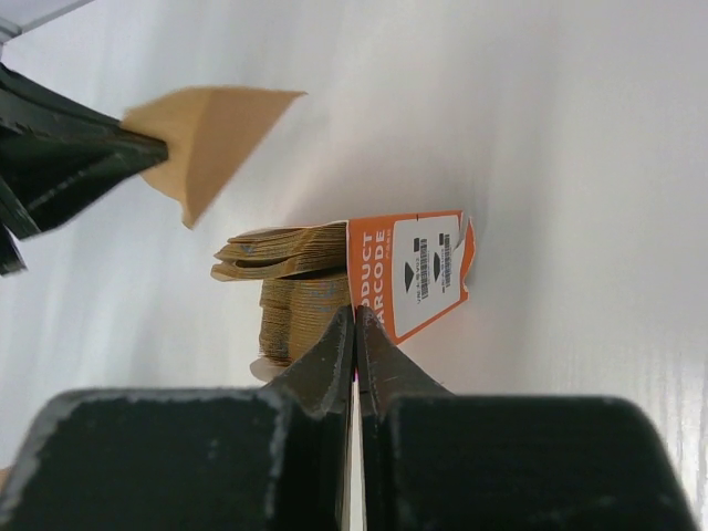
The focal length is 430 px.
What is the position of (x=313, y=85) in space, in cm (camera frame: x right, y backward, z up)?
(-3.4, -35.3, 14.3)

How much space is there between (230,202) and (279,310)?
213mm

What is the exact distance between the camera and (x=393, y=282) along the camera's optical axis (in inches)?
6.48

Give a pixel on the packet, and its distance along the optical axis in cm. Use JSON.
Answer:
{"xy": [409, 271], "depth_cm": 17.7}

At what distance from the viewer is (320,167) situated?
336 millimetres

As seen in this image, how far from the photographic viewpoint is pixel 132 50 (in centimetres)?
49.2

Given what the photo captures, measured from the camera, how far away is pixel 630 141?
236 millimetres

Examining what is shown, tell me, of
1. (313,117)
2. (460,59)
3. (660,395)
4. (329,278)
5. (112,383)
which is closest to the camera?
(329,278)

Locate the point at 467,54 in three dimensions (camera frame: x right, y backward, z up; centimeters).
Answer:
(7.4, -29.1, 13.9)

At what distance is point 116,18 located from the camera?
519mm

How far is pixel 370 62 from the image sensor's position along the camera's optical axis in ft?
1.081

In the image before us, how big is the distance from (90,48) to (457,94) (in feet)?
1.598

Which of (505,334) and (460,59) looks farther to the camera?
(460,59)

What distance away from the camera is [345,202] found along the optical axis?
0.319 meters

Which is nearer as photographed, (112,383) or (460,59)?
(460,59)

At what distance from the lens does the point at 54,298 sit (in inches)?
19.26

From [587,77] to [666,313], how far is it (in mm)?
137

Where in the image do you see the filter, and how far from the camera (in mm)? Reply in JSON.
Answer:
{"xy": [211, 138], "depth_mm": 231}

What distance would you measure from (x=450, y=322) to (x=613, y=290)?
0.089 metres
